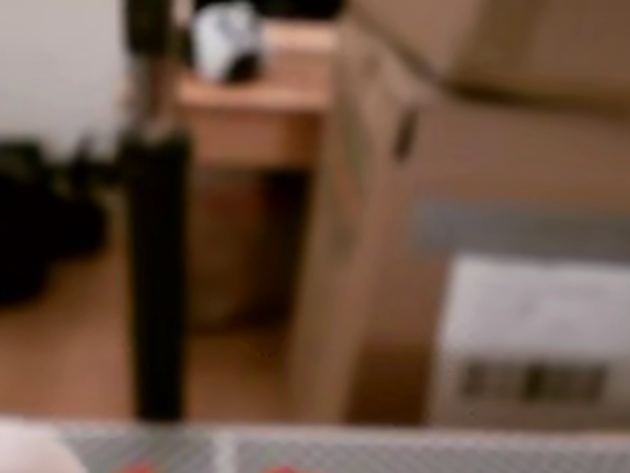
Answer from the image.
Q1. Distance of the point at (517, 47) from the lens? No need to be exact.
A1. Approximately 439 mm.

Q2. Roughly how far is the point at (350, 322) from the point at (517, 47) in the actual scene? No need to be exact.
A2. Approximately 261 mm.

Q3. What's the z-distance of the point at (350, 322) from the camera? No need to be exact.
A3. Approximately 581 mm.

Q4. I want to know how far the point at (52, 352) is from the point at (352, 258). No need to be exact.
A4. Approximately 628 mm.

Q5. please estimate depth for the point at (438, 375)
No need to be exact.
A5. Approximately 576 mm.

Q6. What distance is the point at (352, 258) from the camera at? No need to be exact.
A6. Approximately 589 mm.

